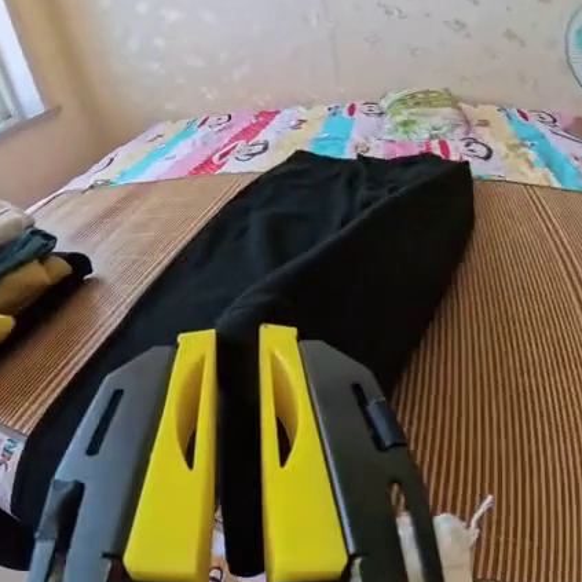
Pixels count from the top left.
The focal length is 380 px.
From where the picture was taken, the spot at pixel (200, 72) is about 148.9 centimetres away.
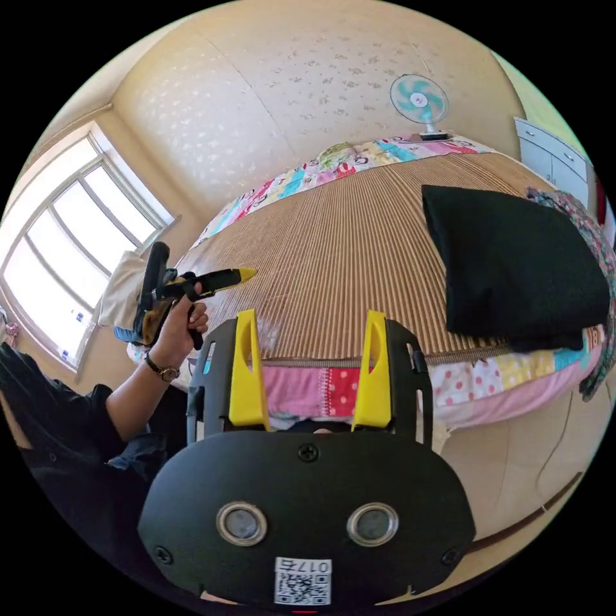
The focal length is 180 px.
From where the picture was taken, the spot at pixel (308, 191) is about 67.9 centimetres away.
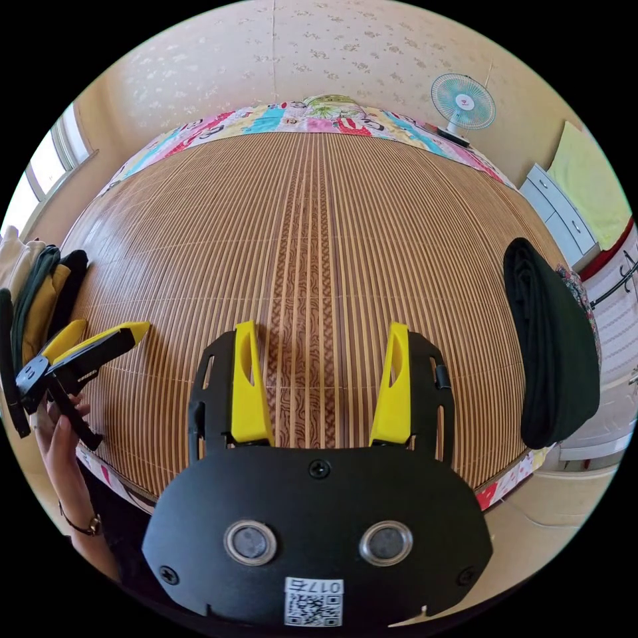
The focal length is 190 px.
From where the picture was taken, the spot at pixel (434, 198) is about 22.4 centimetres away.
